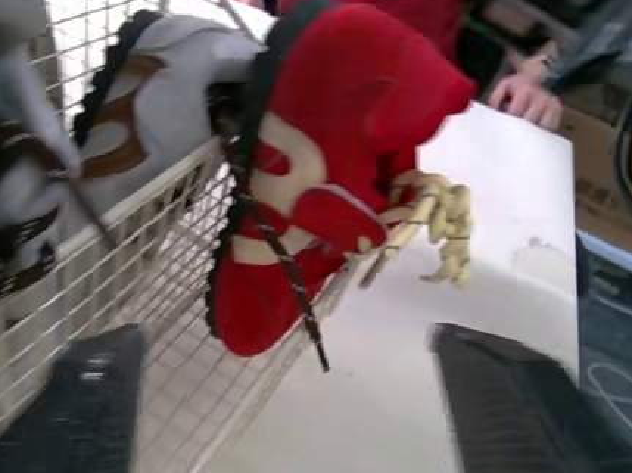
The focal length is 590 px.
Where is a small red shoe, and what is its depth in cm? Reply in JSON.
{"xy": [346, 90], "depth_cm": 18.7}
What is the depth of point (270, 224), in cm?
21.1
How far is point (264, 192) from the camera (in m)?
0.206
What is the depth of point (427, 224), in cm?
20.8
